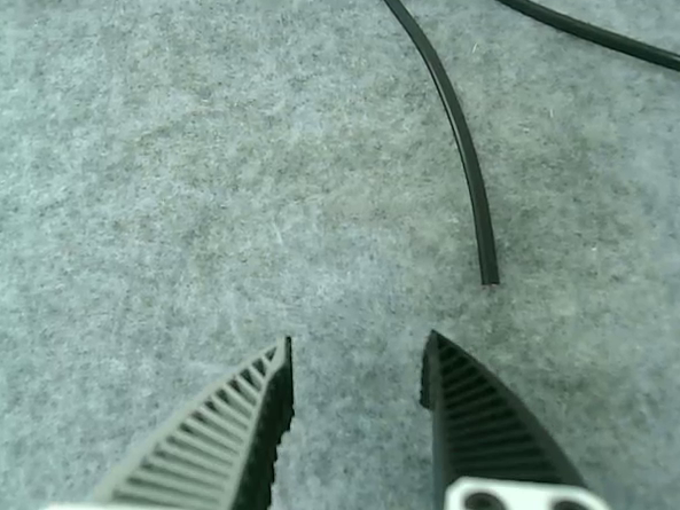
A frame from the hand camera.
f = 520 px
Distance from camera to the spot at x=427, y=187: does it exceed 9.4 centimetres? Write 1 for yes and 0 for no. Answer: 1
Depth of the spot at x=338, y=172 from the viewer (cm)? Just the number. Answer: 18.1
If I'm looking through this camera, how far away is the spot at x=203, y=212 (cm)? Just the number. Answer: 18.0
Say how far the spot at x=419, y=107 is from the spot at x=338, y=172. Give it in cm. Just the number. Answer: 3.9
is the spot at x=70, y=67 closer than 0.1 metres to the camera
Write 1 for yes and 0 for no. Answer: 0
